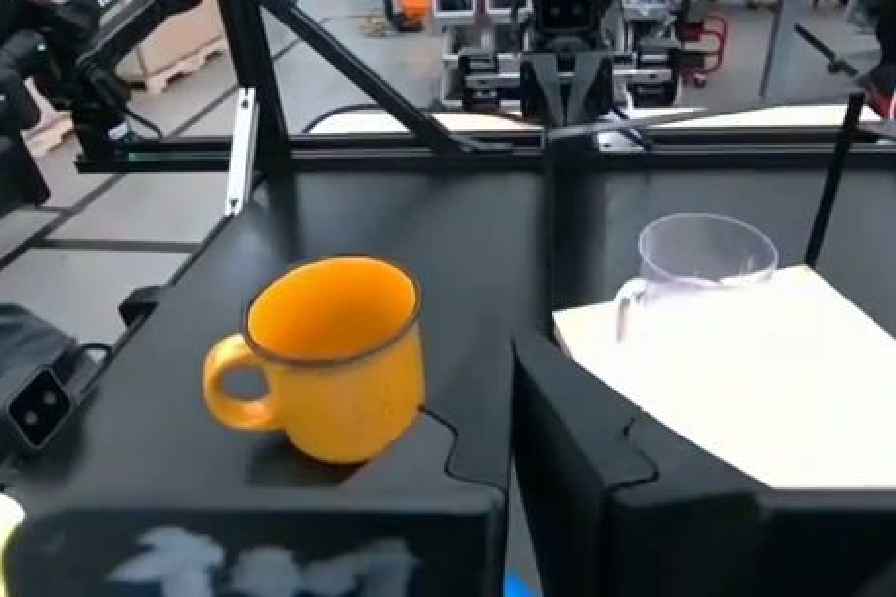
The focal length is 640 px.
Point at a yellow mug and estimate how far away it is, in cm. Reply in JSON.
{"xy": [331, 329], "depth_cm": 43.3}
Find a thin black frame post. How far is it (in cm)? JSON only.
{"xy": [844, 139], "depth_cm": 41.3}
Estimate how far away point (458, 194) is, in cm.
68.2
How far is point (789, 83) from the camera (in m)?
2.82
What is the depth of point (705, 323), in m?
0.41
